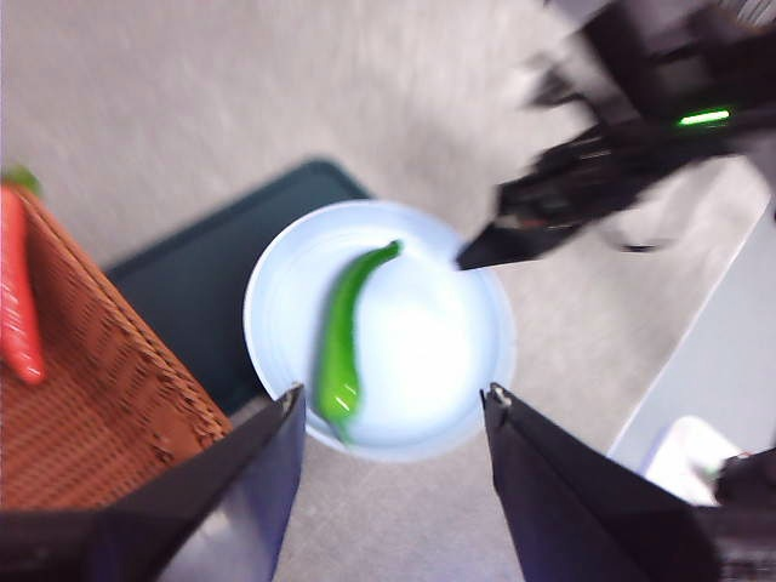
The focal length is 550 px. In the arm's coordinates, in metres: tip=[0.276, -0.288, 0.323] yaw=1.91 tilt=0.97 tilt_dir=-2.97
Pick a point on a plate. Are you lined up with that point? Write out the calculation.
Plate: pixel (423, 352)
Going straight down, the gripper lands at: (292, 576)
Offset right in the picture ≈ 0.092 m
Offset up in the picture ≈ 0.169 m
Picture right, in the arm's axes = (cos(yaw), sin(yaw)) = (cos(1.91), sin(1.91)) = (-0.333, 0.943)
Picture up, in the arm's axes = (-sin(yaw), cos(yaw)) = (-0.943, -0.333)
Move = offset right * picture right + offset up * picture up = 0.092 * (-0.333, 0.943) + 0.169 * (-0.943, -0.333) = (-0.190, 0.030) m
New position = tip + move = (0.276, -0.288) + (-0.190, 0.030) = (0.086, -0.258) m
Distance to move = sqrt((-0.190)^2 + 0.030^2) = 0.192 m
Lined up (within 0.02 m)? 0.192 >= 0.02, so no
